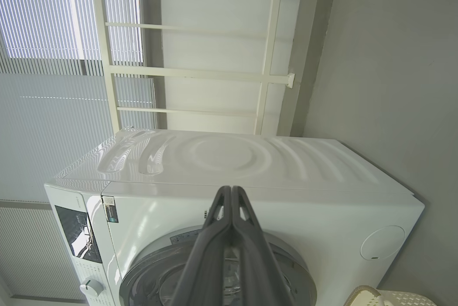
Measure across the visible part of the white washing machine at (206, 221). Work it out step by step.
Actual size ≈ 75.8 cm
Edge pixels: (57, 221), (415, 221)
Size in the image = 415 - 57 = 358 px
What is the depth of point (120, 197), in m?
0.40
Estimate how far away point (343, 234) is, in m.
0.44
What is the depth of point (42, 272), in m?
1.72
